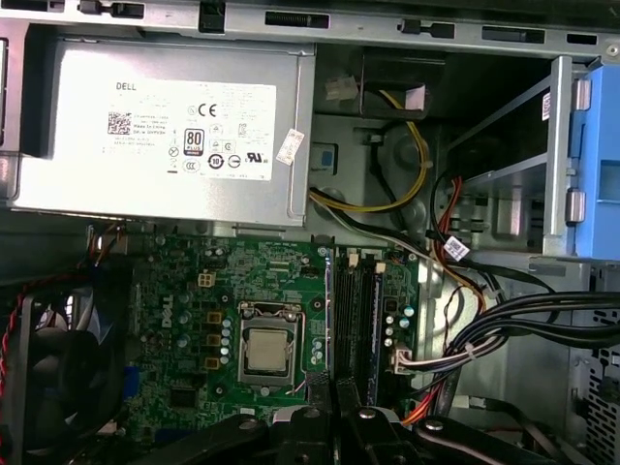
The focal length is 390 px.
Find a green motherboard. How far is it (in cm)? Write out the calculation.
Pixel: (229, 315)
Edge pixels: (136, 338), (325, 348)
Apparent span = sqrt((325 - 136)^2 + (348 - 338)^2) = 189 px
Real span: about 15.3 cm
Distance = focal length * real span / apparent span = 390 * 15.3 / 189 = 31.6 cm
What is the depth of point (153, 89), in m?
0.170
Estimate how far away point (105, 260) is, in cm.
25.8
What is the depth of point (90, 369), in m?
0.222
